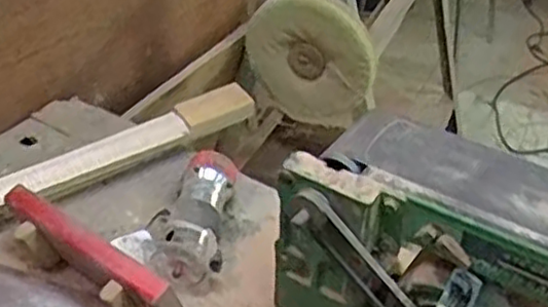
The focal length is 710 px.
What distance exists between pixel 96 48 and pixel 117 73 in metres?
0.10

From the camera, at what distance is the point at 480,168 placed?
701 millimetres

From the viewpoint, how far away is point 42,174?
3.409 feet

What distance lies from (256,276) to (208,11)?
874mm

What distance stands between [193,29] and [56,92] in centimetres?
43.0

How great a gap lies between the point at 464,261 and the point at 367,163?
0.14 m

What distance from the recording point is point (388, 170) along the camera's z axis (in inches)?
28.25

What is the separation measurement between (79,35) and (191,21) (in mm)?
367

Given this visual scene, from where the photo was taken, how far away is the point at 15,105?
1207 mm

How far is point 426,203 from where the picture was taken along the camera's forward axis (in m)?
0.68

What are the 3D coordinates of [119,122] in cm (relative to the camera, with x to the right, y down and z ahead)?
(-26.7, -5.3, 123.2)

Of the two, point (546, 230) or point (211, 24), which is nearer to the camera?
point (546, 230)

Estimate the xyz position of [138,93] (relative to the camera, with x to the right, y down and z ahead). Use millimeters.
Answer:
(-290, -127, 1519)

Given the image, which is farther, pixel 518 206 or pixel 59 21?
pixel 59 21

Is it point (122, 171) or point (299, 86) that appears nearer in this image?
point (122, 171)

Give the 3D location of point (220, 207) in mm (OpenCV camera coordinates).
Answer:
(-76, 77, 1004)

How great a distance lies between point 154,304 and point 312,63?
66.3cm

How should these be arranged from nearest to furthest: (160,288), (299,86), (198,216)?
1. (160,288)
2. (198,216)
3. (299,86)

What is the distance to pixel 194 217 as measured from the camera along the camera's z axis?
94.5 cm

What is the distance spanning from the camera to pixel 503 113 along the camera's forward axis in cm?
236.5

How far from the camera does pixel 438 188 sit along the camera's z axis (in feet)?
2.27

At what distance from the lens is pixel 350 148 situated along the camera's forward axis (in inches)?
29.14

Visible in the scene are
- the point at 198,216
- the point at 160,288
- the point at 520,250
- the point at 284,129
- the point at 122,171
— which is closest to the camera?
the point at 520,250
